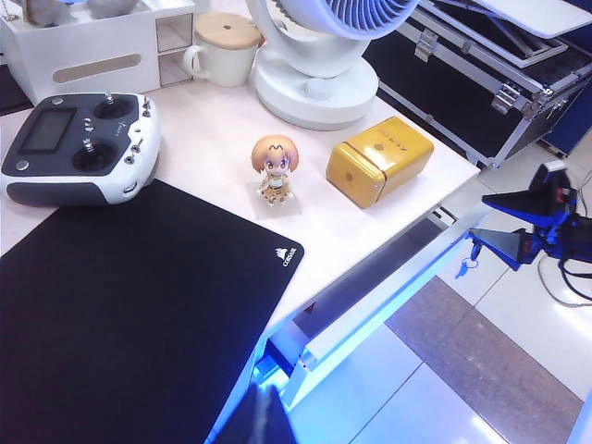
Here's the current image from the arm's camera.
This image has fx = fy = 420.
What is the forward (approach-axis) distance from the jaw tips to the small figurine @ (274, 154)?
=> Approximately 15.3 in.
